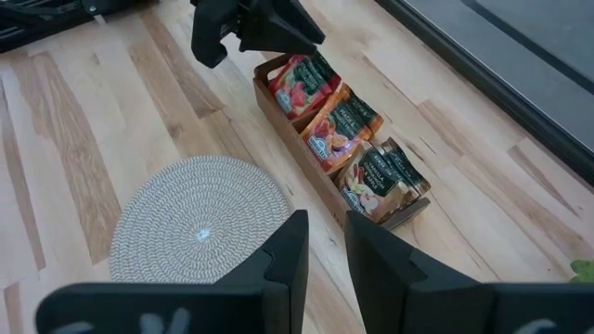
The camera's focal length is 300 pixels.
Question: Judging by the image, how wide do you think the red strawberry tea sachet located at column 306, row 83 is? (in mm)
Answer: Roughly 76 millimetres

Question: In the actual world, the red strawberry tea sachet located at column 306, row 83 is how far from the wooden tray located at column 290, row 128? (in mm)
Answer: Roughly 59 millimetres

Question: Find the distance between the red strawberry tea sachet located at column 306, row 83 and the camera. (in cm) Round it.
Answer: Roughly 35 centimetres

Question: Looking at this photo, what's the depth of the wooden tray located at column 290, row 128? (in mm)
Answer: Roughly 344 millimetres

